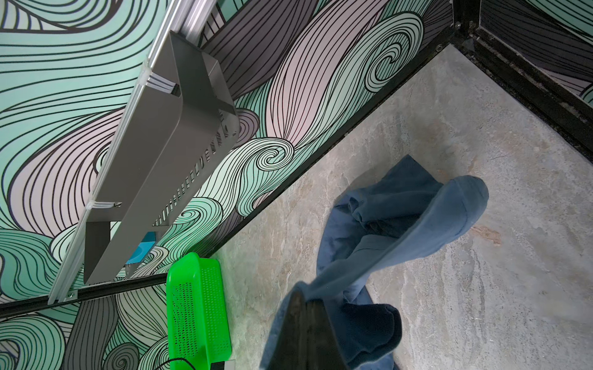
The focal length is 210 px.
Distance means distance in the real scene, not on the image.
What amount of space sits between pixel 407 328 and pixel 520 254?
215mm

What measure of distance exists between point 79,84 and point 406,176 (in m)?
0.52

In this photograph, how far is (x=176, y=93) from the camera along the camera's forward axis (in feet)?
0.90

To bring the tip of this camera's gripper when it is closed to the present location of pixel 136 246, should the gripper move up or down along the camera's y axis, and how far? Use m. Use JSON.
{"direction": "down", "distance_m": 0.035}

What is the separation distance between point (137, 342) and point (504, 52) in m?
1.21

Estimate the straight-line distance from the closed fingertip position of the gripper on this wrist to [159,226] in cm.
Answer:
28.4

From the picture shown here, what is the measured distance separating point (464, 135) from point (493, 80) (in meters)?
0.09

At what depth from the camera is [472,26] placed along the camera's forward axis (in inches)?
14.95

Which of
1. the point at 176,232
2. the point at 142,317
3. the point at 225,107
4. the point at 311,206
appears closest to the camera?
the point at 225,107

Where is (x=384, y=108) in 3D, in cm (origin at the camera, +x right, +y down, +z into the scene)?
(18.3, -15.4, 46.0)

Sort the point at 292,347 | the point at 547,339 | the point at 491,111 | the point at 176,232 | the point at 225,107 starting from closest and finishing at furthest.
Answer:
the point at 292,347 < the point at 225,107 < the point at 547,339 < the point at 491,111 < the point at 176,232

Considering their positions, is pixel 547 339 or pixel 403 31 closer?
pixel 547 339

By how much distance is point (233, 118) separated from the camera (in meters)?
0.21

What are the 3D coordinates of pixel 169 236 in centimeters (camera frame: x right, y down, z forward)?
(-40.9, 15.4, 64.1)

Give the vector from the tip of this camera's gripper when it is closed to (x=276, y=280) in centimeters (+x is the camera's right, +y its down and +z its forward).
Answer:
(-7.2, 20.8, 49.6)

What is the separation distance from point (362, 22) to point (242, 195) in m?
0.48

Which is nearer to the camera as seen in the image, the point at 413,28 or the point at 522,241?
the point at 522,241

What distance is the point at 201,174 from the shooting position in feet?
0.79

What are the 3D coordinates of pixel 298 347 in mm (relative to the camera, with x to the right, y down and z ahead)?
(-1, 47, 64)

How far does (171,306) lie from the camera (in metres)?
0.77

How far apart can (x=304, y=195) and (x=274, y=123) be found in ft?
0.67

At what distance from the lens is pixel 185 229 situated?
643 millimetres

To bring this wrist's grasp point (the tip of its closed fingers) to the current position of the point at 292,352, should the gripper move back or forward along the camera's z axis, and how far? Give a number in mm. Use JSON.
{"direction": "back", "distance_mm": 33}

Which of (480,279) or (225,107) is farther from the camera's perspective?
(480,279)

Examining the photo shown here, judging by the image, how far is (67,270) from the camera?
499 mm

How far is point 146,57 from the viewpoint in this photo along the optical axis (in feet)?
0.83

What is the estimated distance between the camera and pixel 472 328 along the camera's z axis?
1.100 feet
